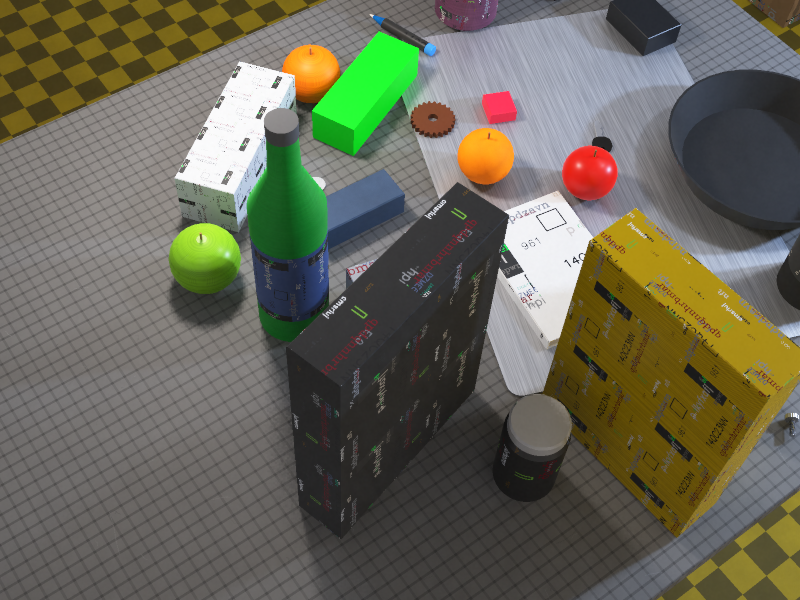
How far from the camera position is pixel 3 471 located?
1.084 meters

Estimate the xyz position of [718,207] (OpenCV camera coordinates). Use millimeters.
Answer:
(366, -106, 1272)

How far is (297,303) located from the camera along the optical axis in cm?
112.0

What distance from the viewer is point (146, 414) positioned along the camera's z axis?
3.692 feet

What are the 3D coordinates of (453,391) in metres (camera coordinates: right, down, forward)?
(0.053, 0.090, 1.088)

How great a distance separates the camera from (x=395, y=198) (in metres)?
1.251

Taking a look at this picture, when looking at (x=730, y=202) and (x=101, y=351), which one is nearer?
(x=101, y=351)

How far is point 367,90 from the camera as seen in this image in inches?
52.06

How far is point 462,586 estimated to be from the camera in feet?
3.409

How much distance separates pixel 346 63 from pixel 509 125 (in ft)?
0.745

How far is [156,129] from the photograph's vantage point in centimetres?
133.9

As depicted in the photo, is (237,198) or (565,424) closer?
(565,424)

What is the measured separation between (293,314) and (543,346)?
0.270 m

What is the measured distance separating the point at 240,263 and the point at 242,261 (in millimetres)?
40

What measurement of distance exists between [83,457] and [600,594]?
1.702 feet

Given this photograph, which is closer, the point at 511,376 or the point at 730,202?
the point at 511,376

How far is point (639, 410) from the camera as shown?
0.999 metres
